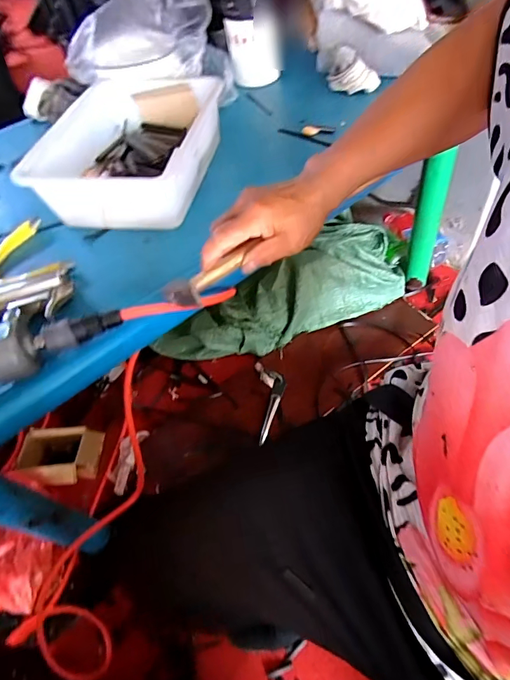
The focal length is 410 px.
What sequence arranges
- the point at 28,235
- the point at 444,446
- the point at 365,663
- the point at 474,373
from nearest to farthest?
the point at 474,373
the point at 444,446
the point at 365,663
the point at 28,235

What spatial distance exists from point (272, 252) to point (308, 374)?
1.964 ft

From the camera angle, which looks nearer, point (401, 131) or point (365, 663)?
point (365, 663)

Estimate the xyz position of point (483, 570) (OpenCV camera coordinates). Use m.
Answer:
(0.123, 0.124, 0.200)

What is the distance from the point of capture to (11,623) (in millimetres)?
740

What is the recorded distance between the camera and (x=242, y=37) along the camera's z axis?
2.429 ft

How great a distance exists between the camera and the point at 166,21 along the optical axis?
713 mm

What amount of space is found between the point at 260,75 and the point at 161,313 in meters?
0.576

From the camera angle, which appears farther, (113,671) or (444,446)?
(113,671)

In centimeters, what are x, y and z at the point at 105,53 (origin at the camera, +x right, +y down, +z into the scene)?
(-22.7, -44.1, 70.2)

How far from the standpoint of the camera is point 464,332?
0.218 metres

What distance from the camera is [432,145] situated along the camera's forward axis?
1.208ft

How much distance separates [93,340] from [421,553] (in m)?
0.360

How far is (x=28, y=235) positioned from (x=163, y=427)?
0.494 metres

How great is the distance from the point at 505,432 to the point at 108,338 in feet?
1.220

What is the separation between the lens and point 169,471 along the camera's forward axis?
873 mm

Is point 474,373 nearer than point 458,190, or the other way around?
point 474,373

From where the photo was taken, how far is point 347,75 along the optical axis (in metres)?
0.699

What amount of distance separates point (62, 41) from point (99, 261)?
2257 millimetres

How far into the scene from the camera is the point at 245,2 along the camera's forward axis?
71.0 cm

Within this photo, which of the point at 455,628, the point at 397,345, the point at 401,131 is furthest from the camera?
the point at 397,345

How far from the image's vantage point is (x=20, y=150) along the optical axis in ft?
2.583

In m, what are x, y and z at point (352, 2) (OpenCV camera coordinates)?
(0.156, -0.525, 0.676)
